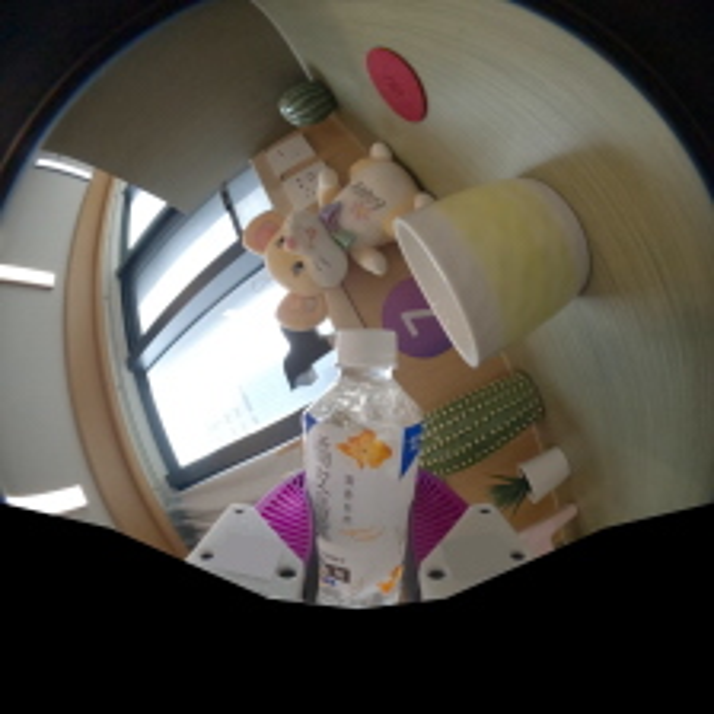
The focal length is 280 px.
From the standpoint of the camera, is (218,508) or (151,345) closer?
(218,508)

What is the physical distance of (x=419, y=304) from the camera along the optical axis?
0.388 meters

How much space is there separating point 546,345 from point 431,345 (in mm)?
187

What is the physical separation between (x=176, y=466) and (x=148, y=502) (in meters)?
0.342

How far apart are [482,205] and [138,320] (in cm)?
189.6

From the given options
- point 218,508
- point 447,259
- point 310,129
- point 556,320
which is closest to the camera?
point 447,259

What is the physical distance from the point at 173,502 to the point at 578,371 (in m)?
1.613

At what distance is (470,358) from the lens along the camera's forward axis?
153mm

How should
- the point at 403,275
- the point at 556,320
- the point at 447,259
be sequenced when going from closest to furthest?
the point at 447,259
the point at 556,320
the point at 403,275

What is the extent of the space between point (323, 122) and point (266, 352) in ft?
3.042

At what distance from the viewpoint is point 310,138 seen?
425 millimetres

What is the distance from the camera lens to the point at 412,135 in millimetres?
207

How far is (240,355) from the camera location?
3.897 feet

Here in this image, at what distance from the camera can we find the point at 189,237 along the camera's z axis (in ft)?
4.067

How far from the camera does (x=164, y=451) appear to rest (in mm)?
1250

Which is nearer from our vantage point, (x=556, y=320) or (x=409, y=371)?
(x=556, y=320)

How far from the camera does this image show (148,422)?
1.268 metres

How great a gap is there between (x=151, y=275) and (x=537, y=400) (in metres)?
1.913

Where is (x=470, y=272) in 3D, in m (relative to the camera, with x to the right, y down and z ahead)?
(0.045, -0.034, 0.102)

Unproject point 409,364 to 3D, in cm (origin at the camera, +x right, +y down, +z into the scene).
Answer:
(7.3, 1.3, 39.3)

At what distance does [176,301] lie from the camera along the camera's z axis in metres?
1.151

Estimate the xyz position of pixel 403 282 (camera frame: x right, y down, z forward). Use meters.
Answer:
(0.066, -0.107, 0.392)

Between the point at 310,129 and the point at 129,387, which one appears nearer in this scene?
the point at 310,129
